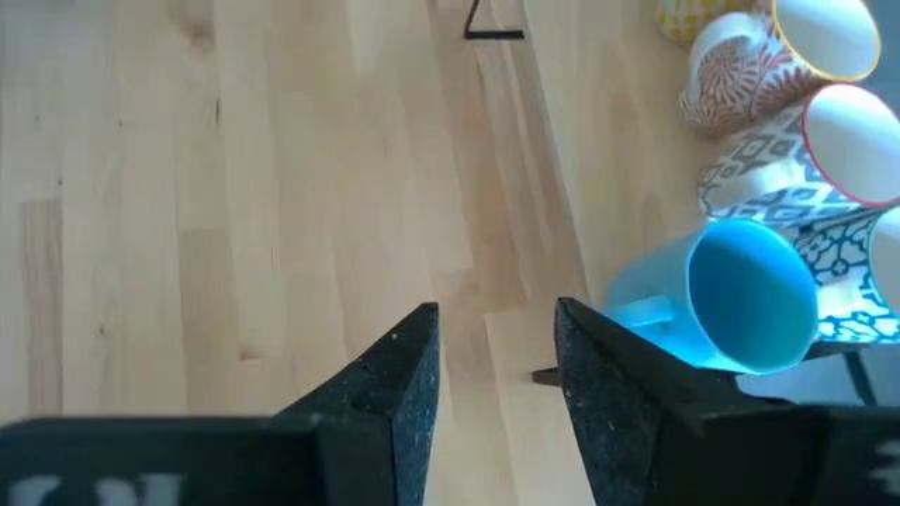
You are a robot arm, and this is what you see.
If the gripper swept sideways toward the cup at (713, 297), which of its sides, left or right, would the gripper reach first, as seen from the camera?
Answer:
left
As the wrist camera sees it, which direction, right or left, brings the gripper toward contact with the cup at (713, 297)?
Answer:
right
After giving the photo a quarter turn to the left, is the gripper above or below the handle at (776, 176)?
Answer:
below
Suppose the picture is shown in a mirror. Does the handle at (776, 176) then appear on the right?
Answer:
no
